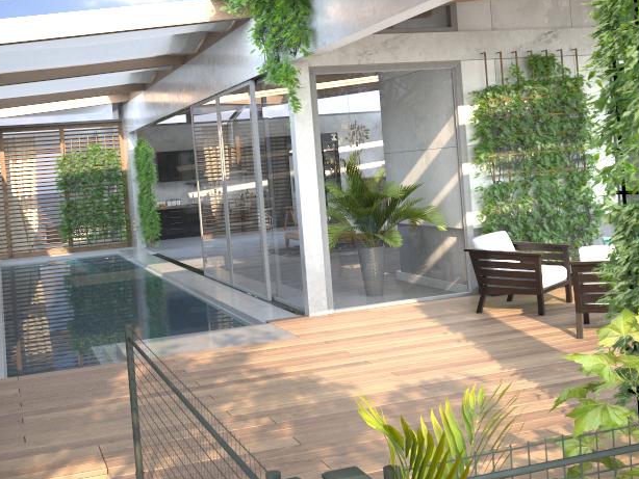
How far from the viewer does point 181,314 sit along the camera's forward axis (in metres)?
11.3

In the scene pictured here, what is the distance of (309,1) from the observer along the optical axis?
8.86 m

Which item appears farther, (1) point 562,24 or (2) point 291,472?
(1) point 562,24

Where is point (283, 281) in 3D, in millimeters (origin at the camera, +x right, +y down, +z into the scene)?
(-427, 490, 10981)

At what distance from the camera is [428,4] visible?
669 cm

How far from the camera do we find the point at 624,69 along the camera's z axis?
4517mm

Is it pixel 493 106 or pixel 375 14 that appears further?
pixel 493 106

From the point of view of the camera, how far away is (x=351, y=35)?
316 inches

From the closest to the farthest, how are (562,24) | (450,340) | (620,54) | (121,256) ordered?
(620,54), (450,340), (562,24), (121,256)

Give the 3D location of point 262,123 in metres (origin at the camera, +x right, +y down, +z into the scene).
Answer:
(-0.69, -1.42, 11.16)

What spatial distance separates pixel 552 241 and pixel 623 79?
5937 millimetres

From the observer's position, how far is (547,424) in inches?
213

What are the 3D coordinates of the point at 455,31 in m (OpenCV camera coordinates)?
(1.53, -2.34, 10.29)

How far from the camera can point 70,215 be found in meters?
21.9

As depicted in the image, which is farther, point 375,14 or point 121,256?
point 121,256

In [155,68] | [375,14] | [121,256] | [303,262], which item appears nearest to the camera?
[375,14]

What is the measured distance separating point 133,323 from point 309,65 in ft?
12.1

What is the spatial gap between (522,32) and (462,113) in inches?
48.4

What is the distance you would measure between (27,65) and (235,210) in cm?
372

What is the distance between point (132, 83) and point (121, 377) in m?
12.1

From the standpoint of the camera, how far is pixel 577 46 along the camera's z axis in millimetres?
10807

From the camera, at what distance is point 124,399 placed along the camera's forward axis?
679 centimetres

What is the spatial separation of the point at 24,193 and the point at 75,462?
1800 cm
